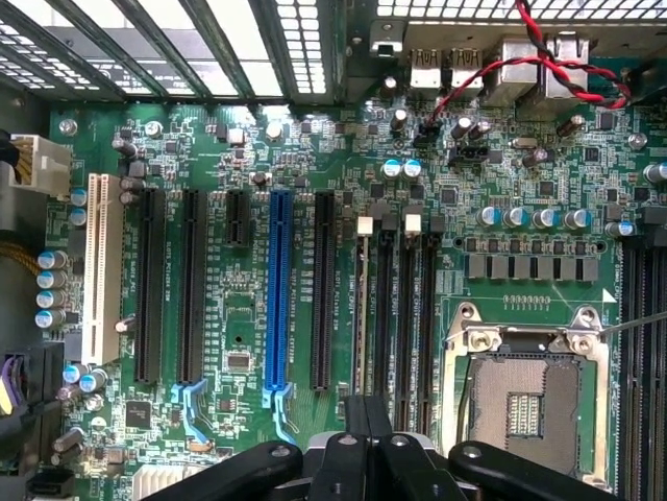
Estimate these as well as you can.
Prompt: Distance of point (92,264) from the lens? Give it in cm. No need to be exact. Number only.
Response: 18

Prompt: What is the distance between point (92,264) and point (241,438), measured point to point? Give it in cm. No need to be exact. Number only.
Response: 11

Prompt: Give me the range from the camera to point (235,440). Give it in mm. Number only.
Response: 194

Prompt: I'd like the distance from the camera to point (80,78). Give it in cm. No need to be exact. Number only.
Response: 17

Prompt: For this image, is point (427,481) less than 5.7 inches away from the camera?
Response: yes

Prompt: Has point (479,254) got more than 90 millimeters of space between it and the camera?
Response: yes

